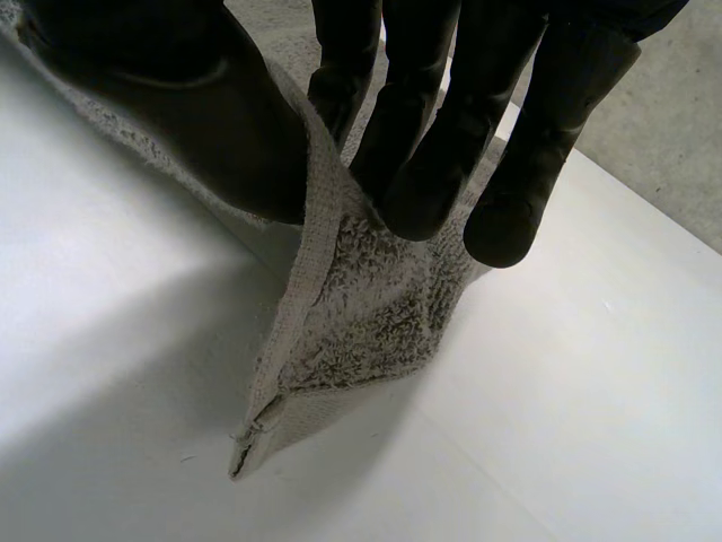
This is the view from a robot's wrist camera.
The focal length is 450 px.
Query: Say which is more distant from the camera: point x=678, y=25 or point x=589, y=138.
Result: point x=589, y=138
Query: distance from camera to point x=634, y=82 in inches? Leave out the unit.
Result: 20.7
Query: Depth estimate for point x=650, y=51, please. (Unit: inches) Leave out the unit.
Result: 20.0
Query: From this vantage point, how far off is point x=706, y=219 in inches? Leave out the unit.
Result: 21.2
